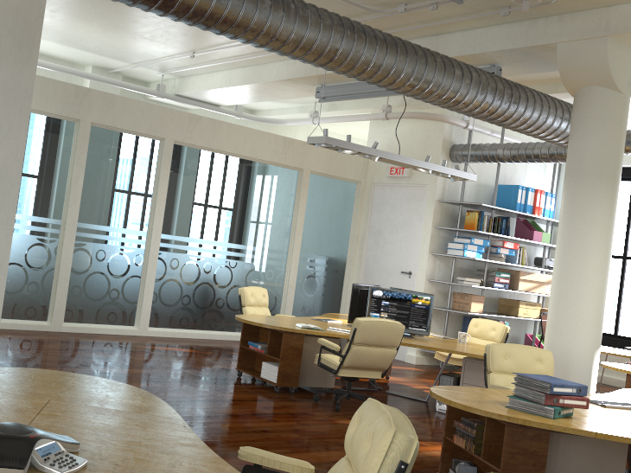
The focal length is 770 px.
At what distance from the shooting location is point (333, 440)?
6.92 m

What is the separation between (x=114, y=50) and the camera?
39.4ft

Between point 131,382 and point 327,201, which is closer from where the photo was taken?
point 131,382

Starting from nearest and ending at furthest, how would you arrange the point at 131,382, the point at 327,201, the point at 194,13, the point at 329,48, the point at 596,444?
the point at 596,444, the point at 194,13, the point at 329,48, the point at 131,382, the point at 327,201

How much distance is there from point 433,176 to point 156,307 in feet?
17.2

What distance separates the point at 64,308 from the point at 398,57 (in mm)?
5826

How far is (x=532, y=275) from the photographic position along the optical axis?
14.6 m

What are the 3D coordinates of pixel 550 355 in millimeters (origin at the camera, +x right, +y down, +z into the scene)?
(2076, 1077, 7642)

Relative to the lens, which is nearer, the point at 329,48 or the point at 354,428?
the point at 354,428

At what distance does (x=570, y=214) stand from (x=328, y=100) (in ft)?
13.8

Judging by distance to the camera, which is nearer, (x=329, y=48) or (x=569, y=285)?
(x=329, y=48)

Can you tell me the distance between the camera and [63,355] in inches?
340

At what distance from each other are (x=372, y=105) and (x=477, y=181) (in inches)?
89.0

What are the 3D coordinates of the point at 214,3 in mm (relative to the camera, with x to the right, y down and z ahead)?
(-795, -1879, 6093)

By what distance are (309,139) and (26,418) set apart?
6655mm

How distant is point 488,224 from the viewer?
13874 millimetres

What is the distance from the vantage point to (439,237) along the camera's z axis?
541 inches

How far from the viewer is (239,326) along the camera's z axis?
42.2 ft

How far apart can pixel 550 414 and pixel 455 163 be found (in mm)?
8865

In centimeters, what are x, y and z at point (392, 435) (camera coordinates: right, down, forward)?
(26, 71, 288)

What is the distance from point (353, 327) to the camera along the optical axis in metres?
8.16

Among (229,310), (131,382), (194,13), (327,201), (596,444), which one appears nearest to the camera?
(596,444)

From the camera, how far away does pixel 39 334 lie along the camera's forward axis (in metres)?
9.92
